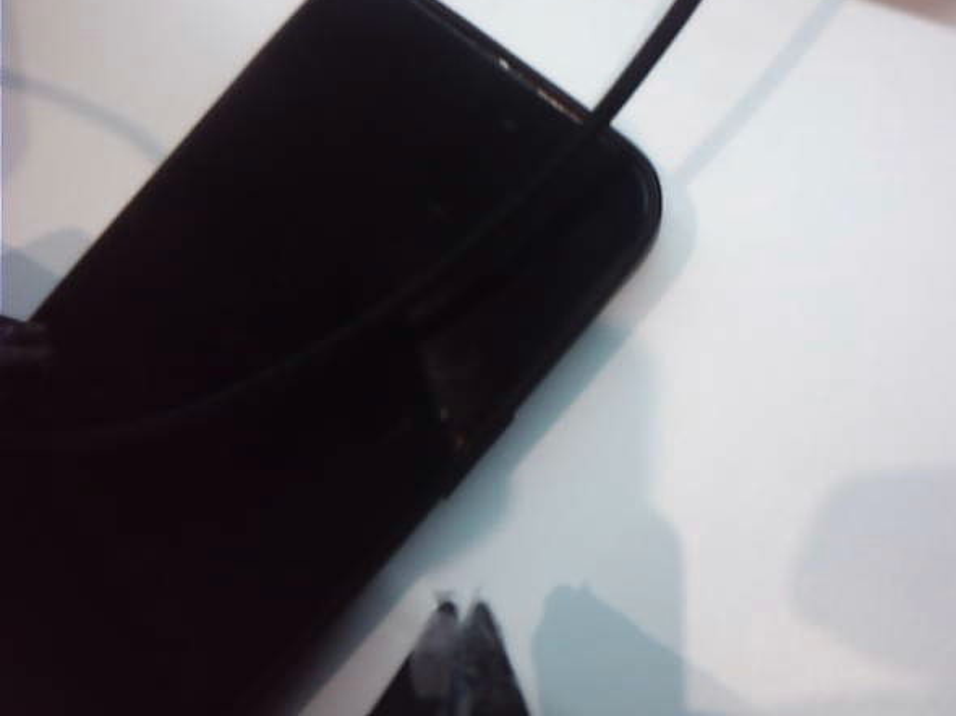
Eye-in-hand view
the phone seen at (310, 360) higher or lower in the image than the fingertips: higher
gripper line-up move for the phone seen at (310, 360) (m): 0.031 to the left and 0.008 up
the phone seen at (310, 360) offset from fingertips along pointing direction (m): 0.045
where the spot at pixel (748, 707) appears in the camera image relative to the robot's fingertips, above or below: below
